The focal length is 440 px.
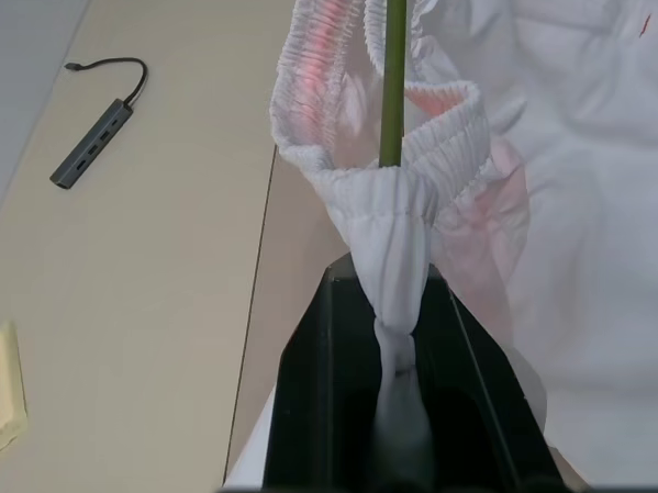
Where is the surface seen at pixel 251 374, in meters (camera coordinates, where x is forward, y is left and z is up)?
(0.265, 0.048, -0.079)

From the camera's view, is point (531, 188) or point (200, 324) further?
point (200, 324)

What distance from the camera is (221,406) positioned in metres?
0.277

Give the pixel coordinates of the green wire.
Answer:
[391, 67]

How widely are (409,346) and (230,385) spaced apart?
0.242 meters

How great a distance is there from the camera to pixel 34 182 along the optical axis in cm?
50.9

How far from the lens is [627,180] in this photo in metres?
0.213

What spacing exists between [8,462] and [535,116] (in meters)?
0.464

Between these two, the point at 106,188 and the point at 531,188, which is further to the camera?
the point at 106,188

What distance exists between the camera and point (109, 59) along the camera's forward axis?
550 millimetres

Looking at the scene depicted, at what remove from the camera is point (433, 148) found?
0.088 meters

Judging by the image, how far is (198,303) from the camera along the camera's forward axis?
32.3 cm

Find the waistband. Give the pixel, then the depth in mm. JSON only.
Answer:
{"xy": [391, 193], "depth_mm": 63}

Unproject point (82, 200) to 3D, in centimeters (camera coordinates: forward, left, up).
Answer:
(45.1, 25.9, 4.9)

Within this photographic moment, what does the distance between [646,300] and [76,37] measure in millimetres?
711

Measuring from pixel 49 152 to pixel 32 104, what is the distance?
2.47 inches

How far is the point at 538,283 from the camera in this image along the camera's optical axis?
0.701 feet

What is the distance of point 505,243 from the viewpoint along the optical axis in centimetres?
21.4

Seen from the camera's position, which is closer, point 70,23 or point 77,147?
point 77,147
